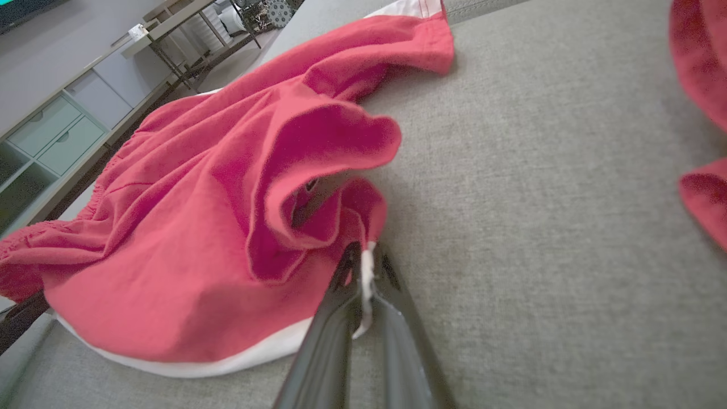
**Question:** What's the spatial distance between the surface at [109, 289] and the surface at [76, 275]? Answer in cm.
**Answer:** Around 4.7 centimeters

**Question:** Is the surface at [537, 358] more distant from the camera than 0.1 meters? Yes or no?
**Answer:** No

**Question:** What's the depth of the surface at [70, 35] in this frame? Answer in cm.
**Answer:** Around 179.4 centimeters

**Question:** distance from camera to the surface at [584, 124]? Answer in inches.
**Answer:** Around 4.4 inches

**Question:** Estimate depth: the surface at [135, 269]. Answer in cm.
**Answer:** Around 14.1 centimeters

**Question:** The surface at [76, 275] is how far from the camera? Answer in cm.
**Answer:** Around 16.2 centimeters

